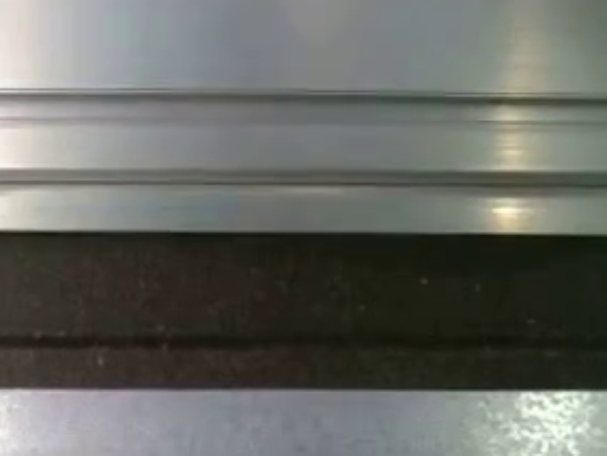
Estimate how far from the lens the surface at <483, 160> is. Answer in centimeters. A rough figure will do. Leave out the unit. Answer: 25
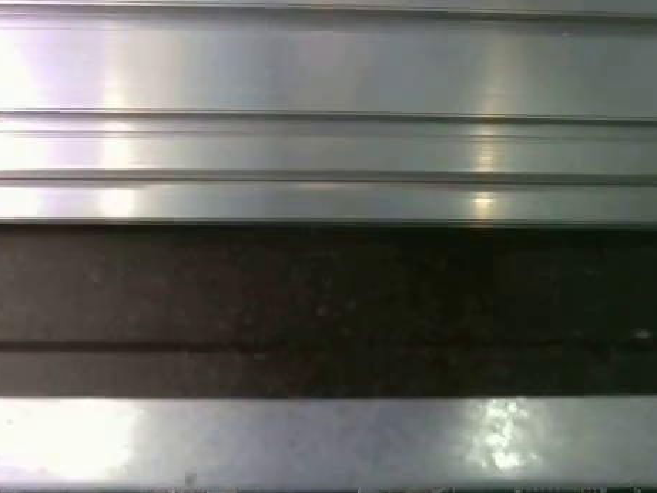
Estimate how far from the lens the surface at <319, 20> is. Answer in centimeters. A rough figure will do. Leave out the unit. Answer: 21
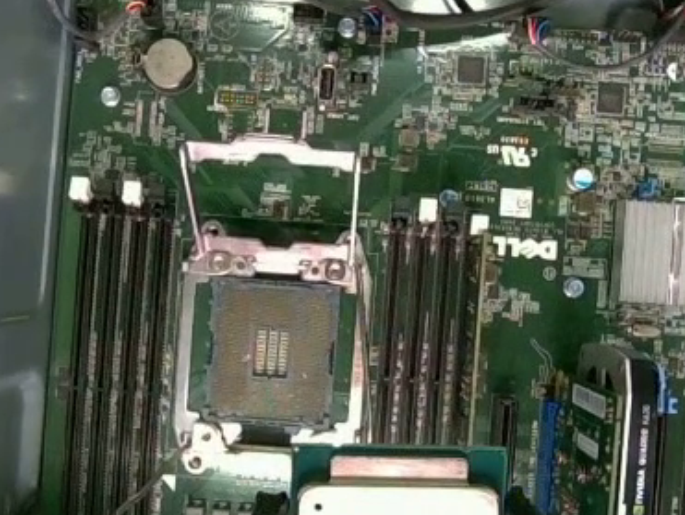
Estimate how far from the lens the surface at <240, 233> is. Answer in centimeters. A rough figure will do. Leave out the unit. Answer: 30
